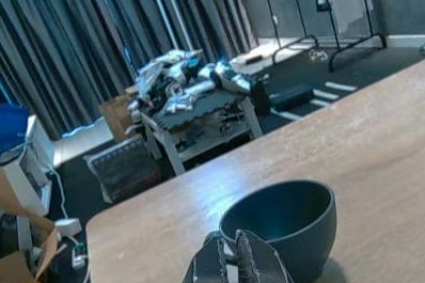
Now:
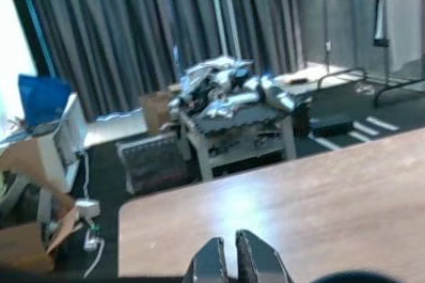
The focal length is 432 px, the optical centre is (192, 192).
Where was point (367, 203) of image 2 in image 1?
[322, 172]
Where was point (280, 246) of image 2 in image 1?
hidden
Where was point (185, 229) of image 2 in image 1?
[152, 233]
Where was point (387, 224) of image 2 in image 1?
[341, 190]
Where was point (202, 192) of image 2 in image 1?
[164, 193]
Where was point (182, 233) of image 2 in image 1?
[149, 238]
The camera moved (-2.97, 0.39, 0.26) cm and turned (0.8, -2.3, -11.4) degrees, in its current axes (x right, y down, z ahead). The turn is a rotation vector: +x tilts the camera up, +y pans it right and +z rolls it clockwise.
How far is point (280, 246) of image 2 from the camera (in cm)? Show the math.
Same point in image 1: hidden, so can't triangulate
Estimated depth ≈ 46.3 cm
